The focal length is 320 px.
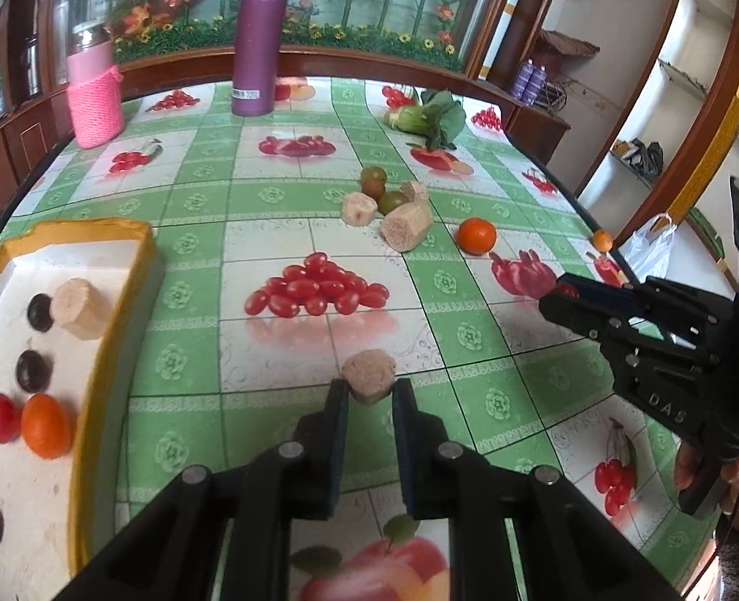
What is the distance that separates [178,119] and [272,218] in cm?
28.5

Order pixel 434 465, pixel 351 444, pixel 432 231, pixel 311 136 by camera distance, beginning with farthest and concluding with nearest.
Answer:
1. pixel 311 136
2. pixel 432 231
3. pixel 351 444
4. pixel 434 465

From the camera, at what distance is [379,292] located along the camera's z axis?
0.22 metres

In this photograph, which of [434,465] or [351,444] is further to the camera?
[351,444]

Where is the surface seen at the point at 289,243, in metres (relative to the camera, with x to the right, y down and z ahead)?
(-0.059, -0.042, 0.229)

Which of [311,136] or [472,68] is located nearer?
[311,136]

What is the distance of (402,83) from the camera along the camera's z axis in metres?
1.08

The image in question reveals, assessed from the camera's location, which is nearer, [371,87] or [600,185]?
[371,87]

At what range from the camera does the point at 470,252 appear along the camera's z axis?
26.6cm

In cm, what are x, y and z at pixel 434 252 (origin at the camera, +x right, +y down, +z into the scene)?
(5.4, -4.0, 26.0)

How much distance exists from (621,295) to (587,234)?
31.1cm

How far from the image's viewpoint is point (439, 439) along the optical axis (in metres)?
0.08

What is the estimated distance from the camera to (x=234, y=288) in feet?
0.64

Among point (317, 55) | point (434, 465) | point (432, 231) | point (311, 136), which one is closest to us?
point (434, 465)

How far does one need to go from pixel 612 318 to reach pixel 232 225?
0.26 m

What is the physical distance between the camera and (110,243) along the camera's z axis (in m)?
0.16

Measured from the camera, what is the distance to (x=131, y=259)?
172 millimetres

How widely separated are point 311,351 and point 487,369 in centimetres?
11.6

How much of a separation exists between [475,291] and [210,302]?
195 mm

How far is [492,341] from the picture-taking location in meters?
0.22

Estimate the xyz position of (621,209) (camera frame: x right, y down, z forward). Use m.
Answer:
(1.081, -0.397, 1.007)

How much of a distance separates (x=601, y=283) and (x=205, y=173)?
337 millimetres

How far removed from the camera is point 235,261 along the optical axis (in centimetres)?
20.8
